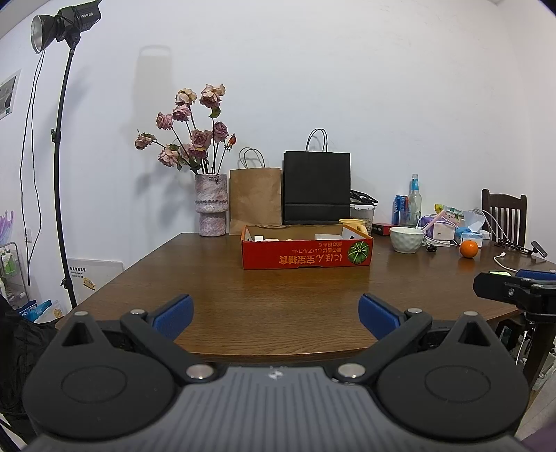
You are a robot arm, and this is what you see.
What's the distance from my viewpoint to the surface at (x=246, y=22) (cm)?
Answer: 90.2 centimetres
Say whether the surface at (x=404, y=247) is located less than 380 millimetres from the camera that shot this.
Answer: No
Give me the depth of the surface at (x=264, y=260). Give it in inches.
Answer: 23.8 inches
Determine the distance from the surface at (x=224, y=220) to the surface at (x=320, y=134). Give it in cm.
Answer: 52.9 centimetres
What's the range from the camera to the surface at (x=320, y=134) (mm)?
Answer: 1017 millimetres
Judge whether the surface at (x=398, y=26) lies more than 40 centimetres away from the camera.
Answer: Yes
